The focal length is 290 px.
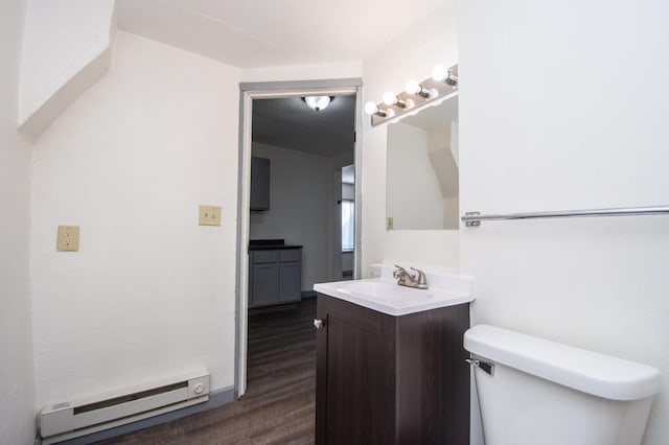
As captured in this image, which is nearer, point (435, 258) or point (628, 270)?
point (628, 270)

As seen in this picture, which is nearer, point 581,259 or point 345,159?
point 581,259

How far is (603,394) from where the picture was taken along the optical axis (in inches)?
24.0

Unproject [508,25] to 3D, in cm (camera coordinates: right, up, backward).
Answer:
(61, 69, -101)

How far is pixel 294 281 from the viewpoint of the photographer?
4.00m

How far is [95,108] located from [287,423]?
193 cm

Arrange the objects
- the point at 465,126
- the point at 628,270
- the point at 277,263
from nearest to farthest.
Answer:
the point at 628,270, the point at 465,126, the point at 277,263

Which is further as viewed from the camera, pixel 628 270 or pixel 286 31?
pixel 286 31

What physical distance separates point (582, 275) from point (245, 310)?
1727 mm

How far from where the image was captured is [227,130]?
1.84 metres

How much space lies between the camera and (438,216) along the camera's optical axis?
137cm

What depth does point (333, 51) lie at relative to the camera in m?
1.72

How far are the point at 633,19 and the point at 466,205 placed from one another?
65 cm

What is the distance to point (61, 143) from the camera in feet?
4.51

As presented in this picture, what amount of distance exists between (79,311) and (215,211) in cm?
81

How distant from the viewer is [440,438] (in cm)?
99

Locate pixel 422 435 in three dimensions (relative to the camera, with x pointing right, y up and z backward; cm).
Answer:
(29, -70, -95)

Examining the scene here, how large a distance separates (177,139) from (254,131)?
2.07 meters

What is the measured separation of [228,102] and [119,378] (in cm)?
168

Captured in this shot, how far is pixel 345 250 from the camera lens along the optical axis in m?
6.09

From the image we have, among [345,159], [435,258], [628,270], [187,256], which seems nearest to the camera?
[628,270]

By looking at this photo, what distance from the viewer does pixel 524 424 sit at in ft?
2.48

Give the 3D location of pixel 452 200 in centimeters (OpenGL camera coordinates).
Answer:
(53, 10, -131)
